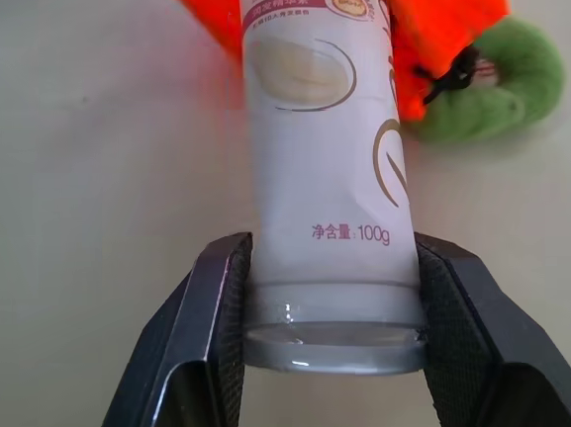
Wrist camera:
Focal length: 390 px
| sensor-to-spot at pixel 358,338 distance (centimetres) | 7.2 |
| lens-to-spot at pixel 349,365 distance (centimetres) | 7.0 |
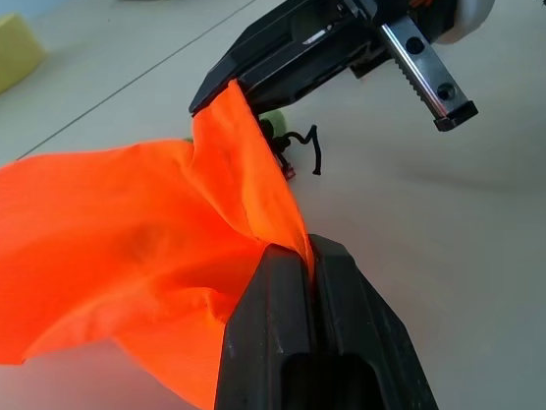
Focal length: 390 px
| sensor-to-spot at pixel 105,316 distance (centimetres) | 13.7 |
| lens-to-spot at pixel 282,257 distance (centimetres) | 8.2 |
